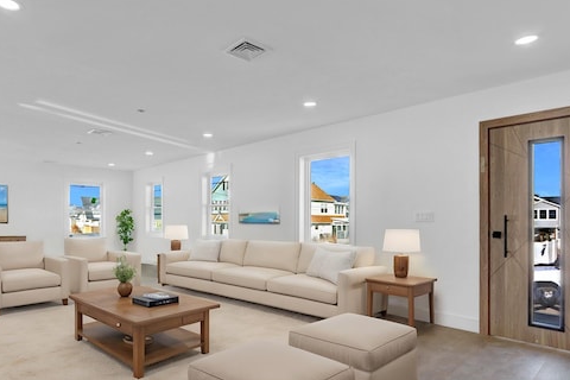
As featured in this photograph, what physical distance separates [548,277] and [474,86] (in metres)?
1.94

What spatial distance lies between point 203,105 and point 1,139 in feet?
13.2

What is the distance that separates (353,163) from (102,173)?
717 cm

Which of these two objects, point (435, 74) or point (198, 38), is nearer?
point (198, 38)

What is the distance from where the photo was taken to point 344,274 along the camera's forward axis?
4.04 metres

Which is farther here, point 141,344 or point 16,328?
point 16,328

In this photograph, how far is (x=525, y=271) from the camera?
12.3 ft

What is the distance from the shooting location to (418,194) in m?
4.54

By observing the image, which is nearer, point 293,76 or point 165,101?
point 293,76

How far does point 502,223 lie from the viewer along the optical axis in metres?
3.91

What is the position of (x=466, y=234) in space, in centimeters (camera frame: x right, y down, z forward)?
(189, 47, 412)

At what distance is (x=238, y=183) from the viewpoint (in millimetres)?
6938

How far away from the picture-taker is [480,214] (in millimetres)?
4015

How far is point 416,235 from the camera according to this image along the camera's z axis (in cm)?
425

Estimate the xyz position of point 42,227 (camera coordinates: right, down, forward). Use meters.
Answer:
(-5.60, 0.87, 8.78)

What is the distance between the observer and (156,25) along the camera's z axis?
2.68 metres

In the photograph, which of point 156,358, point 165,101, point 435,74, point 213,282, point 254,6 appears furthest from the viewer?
point 213,282

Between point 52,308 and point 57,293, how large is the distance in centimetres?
19

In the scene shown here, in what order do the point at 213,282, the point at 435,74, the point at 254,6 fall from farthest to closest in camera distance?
the point at 213,282 → the point at 435,74 → the point at 254,6

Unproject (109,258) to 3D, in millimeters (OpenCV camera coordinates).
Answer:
(-2833, 1107, 6176)

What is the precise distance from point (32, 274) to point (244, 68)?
3730 mm

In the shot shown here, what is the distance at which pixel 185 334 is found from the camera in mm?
3493

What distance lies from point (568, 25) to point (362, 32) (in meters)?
1.37
